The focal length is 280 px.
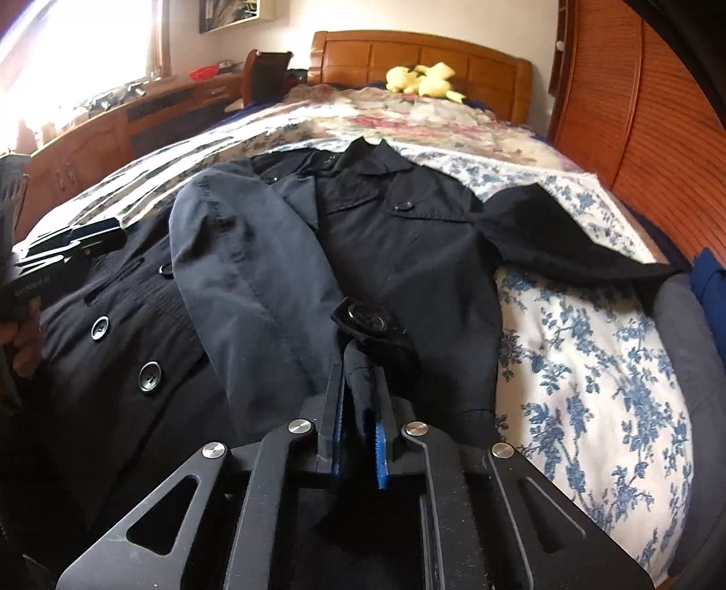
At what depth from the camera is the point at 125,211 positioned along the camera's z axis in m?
0.36

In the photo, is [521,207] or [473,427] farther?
[521,207]

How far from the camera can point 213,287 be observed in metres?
0.20

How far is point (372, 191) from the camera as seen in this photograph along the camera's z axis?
368mm

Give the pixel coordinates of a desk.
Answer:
(114, 123)

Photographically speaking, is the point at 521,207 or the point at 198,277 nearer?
the point at 198,277

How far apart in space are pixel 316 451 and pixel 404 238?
250 mm

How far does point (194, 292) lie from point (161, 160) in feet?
2.24

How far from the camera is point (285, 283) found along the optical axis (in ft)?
0.67

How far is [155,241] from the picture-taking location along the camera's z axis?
27.5cm

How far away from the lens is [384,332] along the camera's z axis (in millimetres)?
128

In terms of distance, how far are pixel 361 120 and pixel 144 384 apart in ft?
3.35

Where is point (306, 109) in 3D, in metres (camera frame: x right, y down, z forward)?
(-0.212, -0.843, 1.012)

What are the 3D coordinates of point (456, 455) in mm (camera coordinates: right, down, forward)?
(27, 42, 63)

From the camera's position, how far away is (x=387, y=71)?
131.6cm

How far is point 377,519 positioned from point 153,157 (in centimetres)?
97.6

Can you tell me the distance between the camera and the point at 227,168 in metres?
0.39

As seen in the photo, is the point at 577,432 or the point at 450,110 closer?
the point at 577,432
